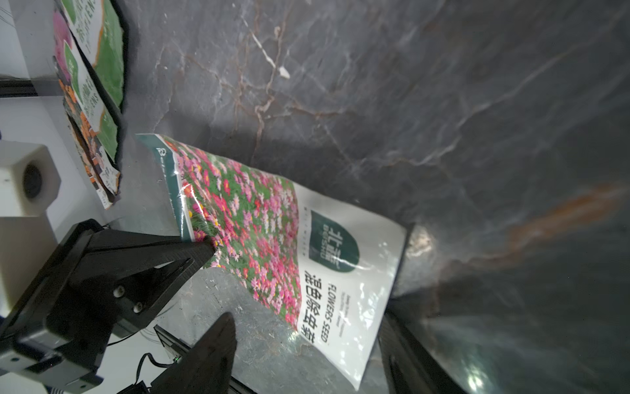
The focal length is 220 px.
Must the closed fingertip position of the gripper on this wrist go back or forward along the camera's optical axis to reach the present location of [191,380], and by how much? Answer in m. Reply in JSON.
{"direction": "back", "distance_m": 0.035}

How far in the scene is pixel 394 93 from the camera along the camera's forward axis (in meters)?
0.067

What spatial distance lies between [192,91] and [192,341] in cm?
42.1

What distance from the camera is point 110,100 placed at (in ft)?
0.758

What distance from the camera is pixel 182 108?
0.477ft

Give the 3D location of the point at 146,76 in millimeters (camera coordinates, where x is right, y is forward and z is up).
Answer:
(-120, 163, 83)

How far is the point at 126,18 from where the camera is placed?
15.3 cm

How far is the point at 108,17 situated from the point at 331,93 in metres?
0.203

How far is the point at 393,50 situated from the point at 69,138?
2.376ft

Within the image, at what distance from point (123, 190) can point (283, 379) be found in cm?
33.4

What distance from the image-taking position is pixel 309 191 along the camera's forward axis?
10.0 centimetres

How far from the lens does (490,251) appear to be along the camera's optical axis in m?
0.065

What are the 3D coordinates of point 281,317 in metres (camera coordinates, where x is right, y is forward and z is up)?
(-0.019, 0.155, -0.079)

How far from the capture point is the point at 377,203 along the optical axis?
0.082 m

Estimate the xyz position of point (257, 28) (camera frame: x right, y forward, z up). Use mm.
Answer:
(-20, 89, 63)

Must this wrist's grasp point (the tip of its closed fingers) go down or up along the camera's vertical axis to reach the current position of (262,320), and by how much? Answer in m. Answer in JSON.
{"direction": "down", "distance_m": 0.045}

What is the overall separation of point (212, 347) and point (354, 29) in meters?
0.105

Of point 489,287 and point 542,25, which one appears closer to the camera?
point 542,25

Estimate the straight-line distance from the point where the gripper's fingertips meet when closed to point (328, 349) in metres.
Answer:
0.048

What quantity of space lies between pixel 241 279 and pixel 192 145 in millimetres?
100

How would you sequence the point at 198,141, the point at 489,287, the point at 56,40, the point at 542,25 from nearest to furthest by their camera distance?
the point at 542,25 < the point at 489,287 < the point at 198,141 < the point at 56,40

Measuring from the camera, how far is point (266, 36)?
8.8 centimetres

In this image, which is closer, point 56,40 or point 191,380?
point 191,380

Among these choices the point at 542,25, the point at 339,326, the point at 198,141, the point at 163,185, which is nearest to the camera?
the point at 542,25

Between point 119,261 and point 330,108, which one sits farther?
point 119,261

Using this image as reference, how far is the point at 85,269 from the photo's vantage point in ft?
0.460

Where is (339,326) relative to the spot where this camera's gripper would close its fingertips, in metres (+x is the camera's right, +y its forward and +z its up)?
(0.016, 0.020, -0.013)
